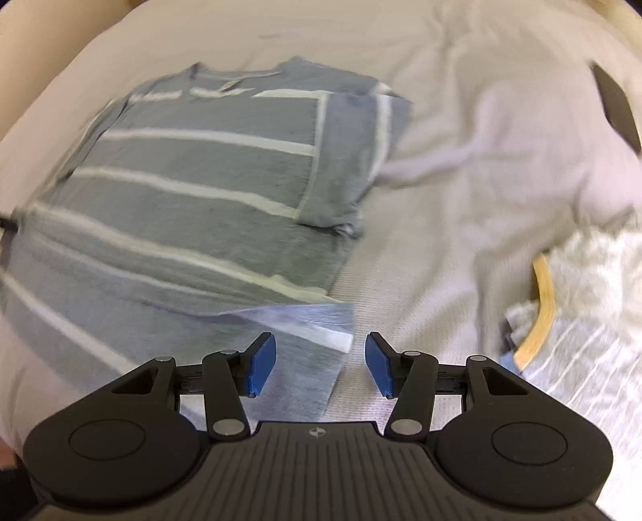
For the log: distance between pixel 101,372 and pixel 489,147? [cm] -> 42
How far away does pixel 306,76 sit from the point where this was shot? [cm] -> 31
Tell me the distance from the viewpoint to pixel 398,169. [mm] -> 254
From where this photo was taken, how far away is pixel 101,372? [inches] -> 7
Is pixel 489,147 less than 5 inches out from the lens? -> no
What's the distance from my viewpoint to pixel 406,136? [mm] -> 265
